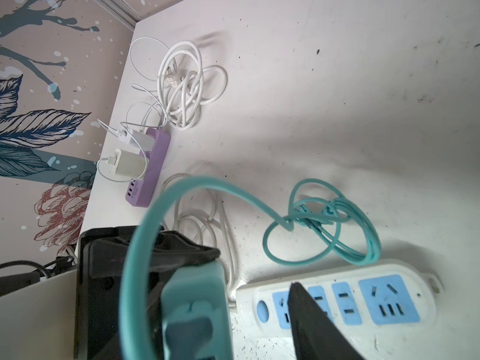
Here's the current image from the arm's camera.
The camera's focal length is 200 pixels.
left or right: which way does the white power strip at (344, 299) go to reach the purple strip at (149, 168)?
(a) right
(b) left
(b) left
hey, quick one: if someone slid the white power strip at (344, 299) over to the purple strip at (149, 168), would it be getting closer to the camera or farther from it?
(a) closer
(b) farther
(b) farther
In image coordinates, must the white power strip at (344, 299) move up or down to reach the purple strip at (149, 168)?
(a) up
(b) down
(a) up
